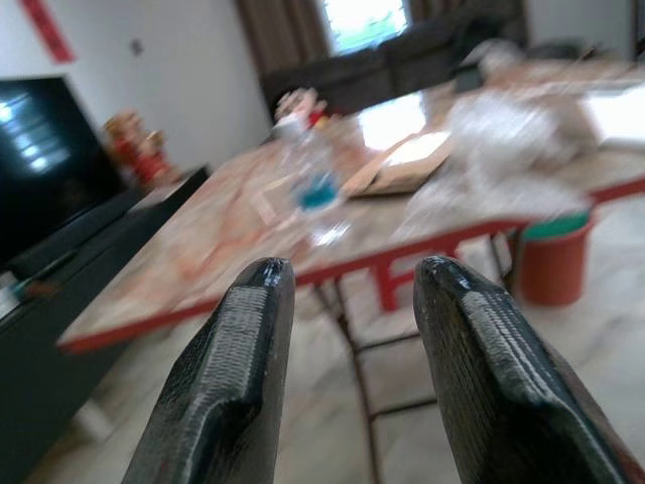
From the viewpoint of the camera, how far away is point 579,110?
403 millimetres

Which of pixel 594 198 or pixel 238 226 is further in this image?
pixel 238 226

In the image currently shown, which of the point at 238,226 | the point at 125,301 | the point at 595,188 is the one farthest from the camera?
the point at 238,226

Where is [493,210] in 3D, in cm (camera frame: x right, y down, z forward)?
(14.2, -2.7, 34.6)

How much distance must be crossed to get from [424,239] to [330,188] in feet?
0.378

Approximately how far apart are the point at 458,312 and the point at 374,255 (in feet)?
1.019

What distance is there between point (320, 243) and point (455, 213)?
0.135 m

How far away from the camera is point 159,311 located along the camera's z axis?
419 millimetres

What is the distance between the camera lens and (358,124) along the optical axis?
95.1cm

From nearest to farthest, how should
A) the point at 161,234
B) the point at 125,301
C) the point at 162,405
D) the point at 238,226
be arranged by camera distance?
the point at 162,405 < the point at 125,301 < the point at 238,226 < the point at 161,234

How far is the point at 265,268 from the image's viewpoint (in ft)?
0.272

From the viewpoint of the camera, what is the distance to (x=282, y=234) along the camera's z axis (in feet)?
1.562

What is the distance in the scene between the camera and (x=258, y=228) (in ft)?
1.739

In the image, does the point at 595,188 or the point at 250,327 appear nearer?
the point at 250,327

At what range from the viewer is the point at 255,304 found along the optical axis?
0.227ft

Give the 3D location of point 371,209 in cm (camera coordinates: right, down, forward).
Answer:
(5.0, -3.6, 45.4)

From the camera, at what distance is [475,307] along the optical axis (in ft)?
0.228

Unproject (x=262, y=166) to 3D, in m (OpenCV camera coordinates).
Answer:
(-0.141, -0.163, 0.896)

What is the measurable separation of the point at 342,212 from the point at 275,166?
41.0 centimetres

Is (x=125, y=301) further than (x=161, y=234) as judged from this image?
No

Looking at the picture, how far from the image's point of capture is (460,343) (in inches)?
2.72

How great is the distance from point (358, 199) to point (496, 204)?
18.8 cm

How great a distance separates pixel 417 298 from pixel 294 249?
1.071 ft
